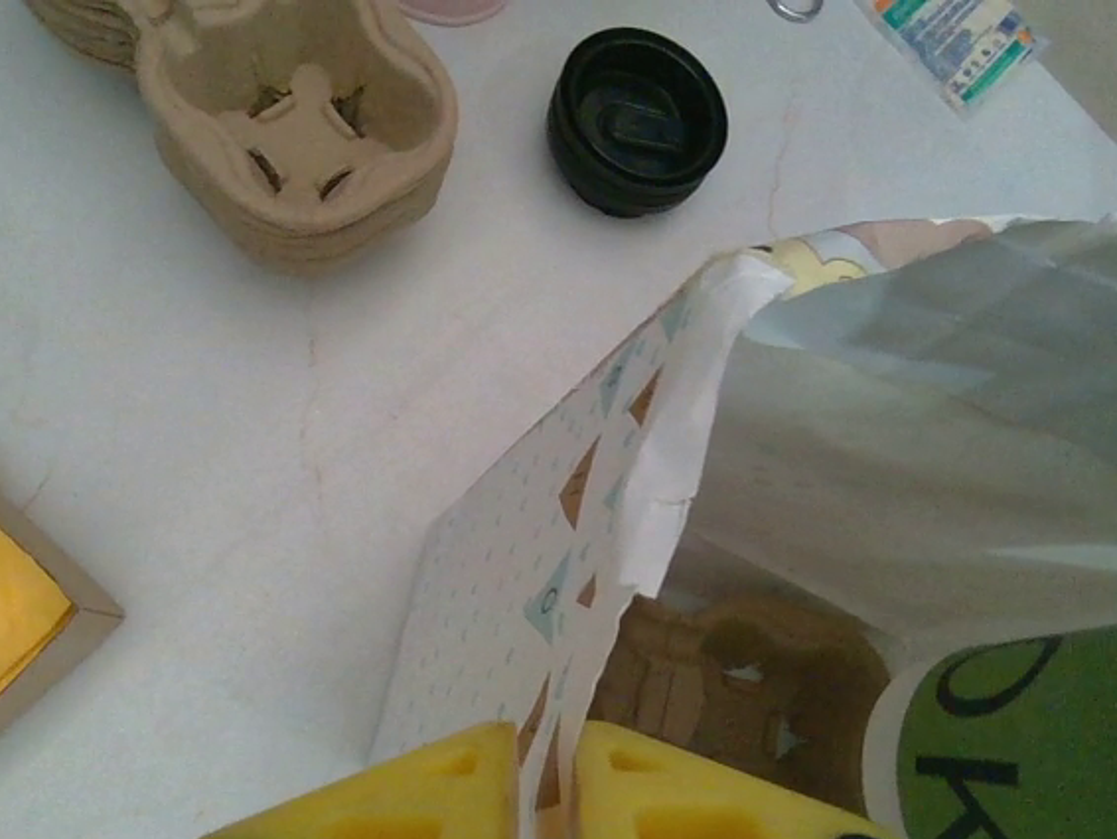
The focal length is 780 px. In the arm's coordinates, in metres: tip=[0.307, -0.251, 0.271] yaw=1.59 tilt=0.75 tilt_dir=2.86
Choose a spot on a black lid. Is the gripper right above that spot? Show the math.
Black lid: pixel (636, 119)
Where the gripper would land: (543, 761)
Offset right in the image ≈ 0.115 m
Offset up in the image ≈ 0.290 m
Image right, in the arm's axes = (cos(yaw), sin(yaw)) = (cos(1.59), sin(1.59)) = (-0.019, 1.000)
Image up, in the arm's axes = (-sin(yaw), cos(yaw)) = (-1.000, -0.019)
Move = offset right × image right + offset up × image up = 0.115 × (-0.019, 1.000) + 0.290 × (-1.000, -0.019) = (-0.292, 0.109) m
Target = tip + move = (0.307, -0.251) + (-0.292, 0.109) = (0.015, -0.142) m
Length of the move = √((-0.292)² + 0.109²) = 0.312 m
Lined up (within 0.02 m)? 0.312 ≥ 0.02, so no
